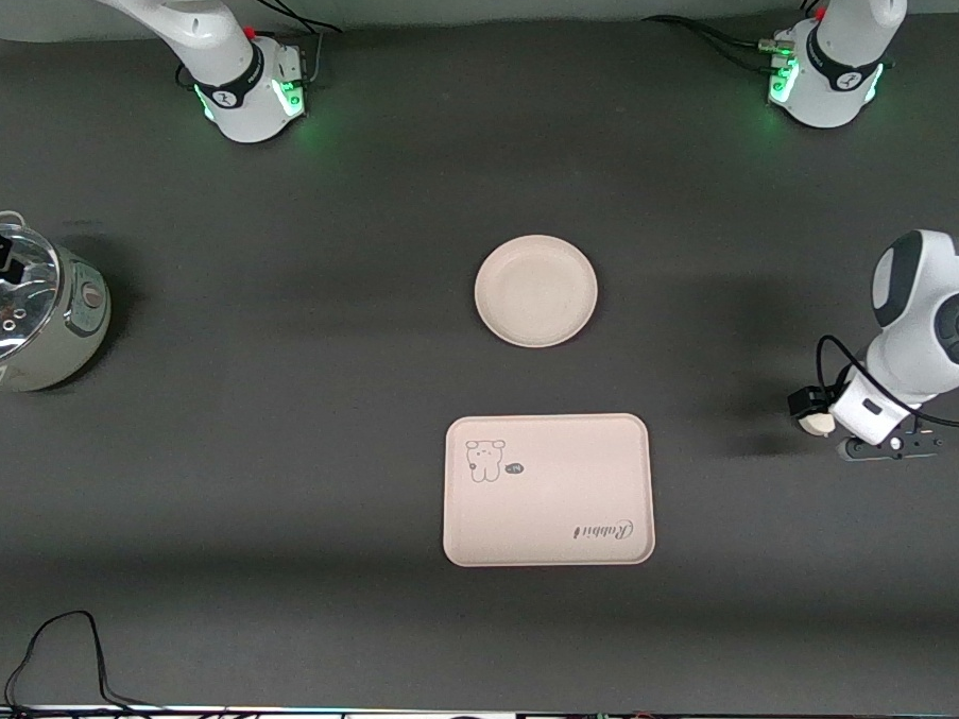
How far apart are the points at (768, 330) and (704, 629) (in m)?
0.459
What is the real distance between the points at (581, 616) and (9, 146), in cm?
132.3
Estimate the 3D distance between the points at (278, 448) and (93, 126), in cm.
74.6
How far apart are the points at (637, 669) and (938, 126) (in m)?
1.040
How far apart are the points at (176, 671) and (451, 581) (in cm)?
40.0
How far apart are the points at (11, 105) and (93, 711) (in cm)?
110.2
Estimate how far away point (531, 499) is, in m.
1.023
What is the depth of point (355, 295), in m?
1.155
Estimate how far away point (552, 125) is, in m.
1.243
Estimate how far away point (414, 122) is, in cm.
126.0
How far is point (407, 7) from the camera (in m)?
1.324
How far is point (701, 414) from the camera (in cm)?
105.6
